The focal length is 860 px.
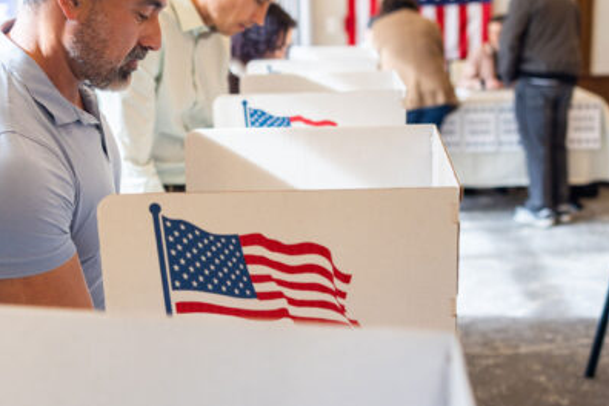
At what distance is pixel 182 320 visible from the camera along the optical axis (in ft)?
1.82

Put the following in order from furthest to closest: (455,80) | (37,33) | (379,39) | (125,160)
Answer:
(455,80), (379,39), (125,160), (37,33)

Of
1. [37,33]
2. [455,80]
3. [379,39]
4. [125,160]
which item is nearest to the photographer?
[37,33]

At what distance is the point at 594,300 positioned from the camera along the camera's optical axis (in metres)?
3.49

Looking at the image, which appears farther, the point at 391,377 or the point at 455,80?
the point at 455,80

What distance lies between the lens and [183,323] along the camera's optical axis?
555 millimetres

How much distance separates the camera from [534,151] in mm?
4612

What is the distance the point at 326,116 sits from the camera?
6.94 feet

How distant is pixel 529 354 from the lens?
2999mm

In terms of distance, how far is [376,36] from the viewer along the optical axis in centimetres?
458

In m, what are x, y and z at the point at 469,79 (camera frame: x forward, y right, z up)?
(5.35, 1.01, 0.76)

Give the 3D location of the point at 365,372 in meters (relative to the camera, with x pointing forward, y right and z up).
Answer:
(0.55, 0.04, -0.11)

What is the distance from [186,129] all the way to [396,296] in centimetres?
118

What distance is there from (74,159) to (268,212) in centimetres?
26

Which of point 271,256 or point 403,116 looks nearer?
point 271,256

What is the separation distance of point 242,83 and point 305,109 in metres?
0.53

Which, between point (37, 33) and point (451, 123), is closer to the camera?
point (37, 33)

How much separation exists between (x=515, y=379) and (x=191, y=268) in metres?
1.93

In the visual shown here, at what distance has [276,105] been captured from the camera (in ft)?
6.92

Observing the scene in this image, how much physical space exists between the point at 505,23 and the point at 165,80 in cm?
295

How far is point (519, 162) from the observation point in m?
4.88

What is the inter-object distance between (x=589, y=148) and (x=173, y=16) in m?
3.36

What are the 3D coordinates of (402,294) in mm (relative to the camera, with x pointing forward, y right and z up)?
(1169, 129, -121)
